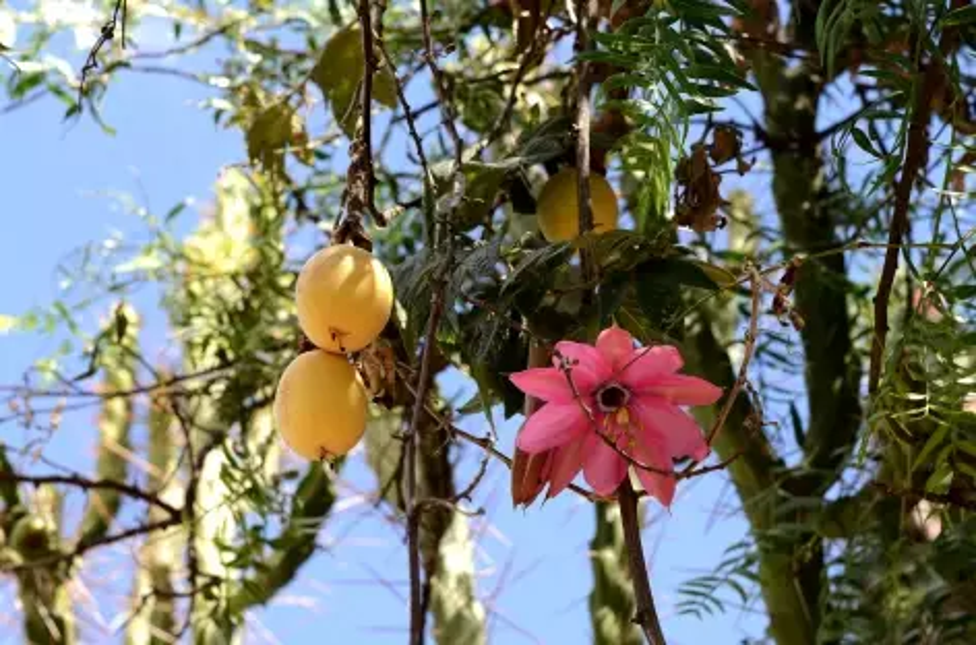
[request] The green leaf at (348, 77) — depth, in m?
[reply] 1.78
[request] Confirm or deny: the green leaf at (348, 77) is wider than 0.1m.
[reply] no
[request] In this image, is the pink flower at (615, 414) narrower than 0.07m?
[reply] no
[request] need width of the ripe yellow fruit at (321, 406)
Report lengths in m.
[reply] 0.05
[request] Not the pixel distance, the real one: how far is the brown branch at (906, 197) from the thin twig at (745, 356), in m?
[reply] 0.27
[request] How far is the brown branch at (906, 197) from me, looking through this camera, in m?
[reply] 1.58
